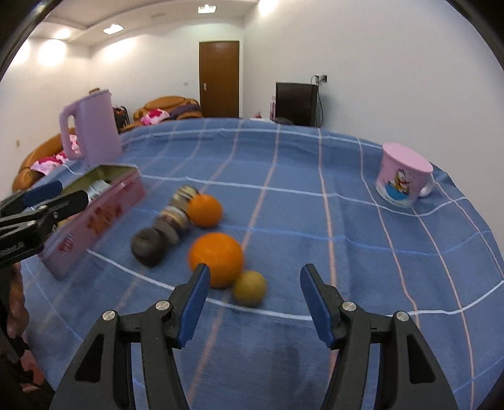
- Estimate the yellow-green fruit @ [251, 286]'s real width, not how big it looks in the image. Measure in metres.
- 0.024 meters.
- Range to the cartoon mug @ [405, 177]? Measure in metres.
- 0.228 meters.
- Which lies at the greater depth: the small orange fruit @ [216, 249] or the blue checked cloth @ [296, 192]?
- The blue checked cloth.
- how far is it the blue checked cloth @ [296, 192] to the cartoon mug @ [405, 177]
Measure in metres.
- 0.181 meters.
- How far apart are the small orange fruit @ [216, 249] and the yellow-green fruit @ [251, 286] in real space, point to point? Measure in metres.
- 0.039 meters.
